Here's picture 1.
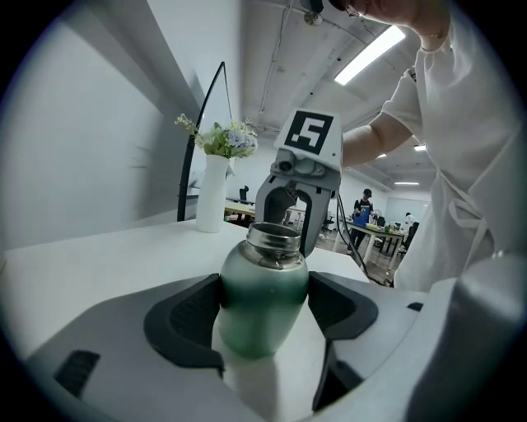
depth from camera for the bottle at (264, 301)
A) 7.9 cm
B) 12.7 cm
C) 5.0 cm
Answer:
A) 7.9 cm
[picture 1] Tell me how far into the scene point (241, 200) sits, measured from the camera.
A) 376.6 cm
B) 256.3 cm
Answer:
A) 376.6 cm
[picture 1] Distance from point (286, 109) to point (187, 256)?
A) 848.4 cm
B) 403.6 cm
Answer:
B) 403.6 cm
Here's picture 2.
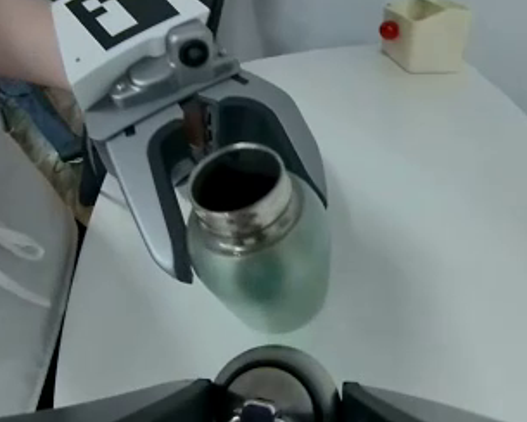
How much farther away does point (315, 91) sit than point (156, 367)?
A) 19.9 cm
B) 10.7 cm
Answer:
A) 19.9 cm
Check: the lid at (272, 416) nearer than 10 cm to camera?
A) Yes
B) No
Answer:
A) Yes
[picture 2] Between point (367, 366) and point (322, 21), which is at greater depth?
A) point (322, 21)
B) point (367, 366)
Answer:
A) point (322, 21)
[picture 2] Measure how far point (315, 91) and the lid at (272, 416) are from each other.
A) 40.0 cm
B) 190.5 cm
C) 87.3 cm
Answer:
A) 40.0 cm
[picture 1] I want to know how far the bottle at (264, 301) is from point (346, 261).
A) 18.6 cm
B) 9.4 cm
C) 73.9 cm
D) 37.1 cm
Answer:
D) 37.1 cm
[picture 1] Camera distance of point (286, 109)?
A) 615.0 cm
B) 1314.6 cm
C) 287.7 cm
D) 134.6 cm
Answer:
C) 287.7 cm
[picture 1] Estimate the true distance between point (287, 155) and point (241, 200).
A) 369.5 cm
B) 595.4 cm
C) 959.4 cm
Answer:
A) 369.5 cm
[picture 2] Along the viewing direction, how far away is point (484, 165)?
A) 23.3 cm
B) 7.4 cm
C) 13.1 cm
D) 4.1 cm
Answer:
A) 23.3 cm
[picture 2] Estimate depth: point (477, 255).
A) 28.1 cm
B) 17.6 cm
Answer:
B) 17.6 cm
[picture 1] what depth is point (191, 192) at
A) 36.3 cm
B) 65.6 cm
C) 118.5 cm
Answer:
B) 65.6 cm
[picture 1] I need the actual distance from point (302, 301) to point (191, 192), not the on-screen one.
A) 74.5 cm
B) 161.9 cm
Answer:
A) 74.5 cm
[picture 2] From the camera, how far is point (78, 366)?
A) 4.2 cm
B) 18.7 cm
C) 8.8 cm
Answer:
B) 18.7 cm
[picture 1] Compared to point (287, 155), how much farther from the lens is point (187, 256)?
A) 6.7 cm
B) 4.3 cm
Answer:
A) 6.7 cm
